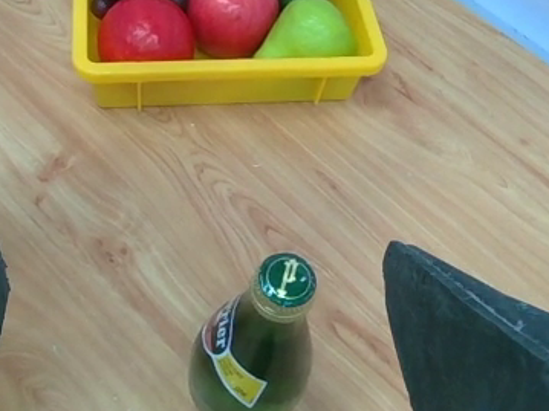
> whether the surface at column 86, row 307 is farther from the viewer than the surface at column 534, row 265
Options: No | Yes
No
> Tell me how far into the scene the surface at column 182, row 265 sits, measured from the camera.
Options: 47.7 cm | 10.3 cm | 22.2 cm | 4.8 cm
47.7 cm
> From the camera, how far is the surface at column 369, row 269?
Options: 240.5 cm | 526.8 cm | 109.8 cm | 50.1 cm
50.1 cm
> depth from camera for the surface at column 167, row 66
Options: 22.2 cm | 48.7 cm | 10.1 cm | 106.7 cm
48.7 cm
